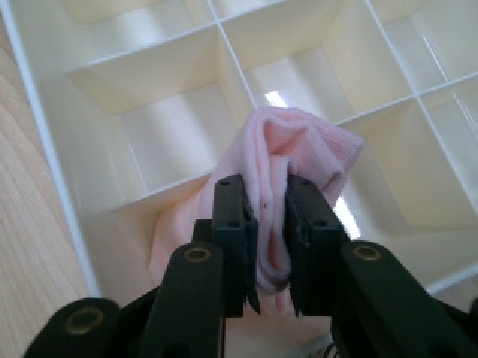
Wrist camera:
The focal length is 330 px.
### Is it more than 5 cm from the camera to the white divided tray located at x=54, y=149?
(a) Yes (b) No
(a)

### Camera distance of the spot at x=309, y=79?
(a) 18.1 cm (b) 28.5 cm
(a)

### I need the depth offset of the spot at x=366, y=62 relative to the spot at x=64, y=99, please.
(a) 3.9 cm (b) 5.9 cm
(a)

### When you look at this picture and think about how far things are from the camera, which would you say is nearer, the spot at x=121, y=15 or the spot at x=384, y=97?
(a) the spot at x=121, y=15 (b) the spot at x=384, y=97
(b)

